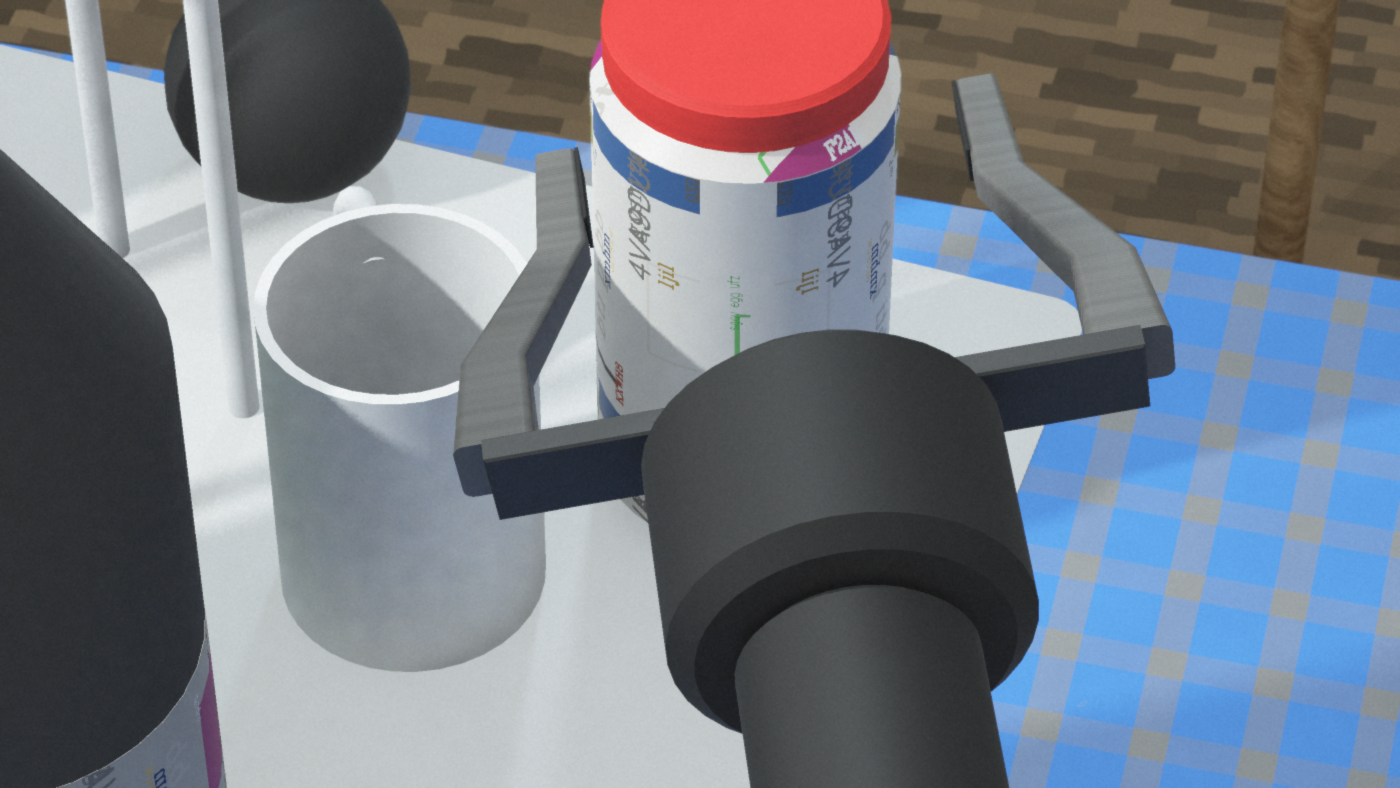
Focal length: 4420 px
Distance of the jar near <736, 184> from the lens, in centimeters? Leave out the unit. -> 103
Of pixel <399, 494> and pixel <553, 433>, which sits deeper in the scene? -> pixel <399, 494>
At what distance from the camera does the ball near <300, 93> appear, in centimeters? Leave out the unit. -> 117
Let me know whether the mug near <387, 460> is farther from the camera than 300cm. True or false? -> False.
